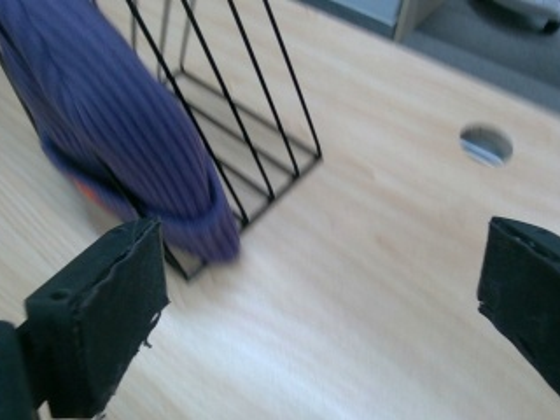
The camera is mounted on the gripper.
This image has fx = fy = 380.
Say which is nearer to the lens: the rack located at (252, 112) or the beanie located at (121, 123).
The beanie.
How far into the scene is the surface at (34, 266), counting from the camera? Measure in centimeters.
28.4 cm.
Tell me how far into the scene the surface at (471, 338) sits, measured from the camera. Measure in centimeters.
25.2 cm.
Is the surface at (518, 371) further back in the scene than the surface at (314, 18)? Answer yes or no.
No.
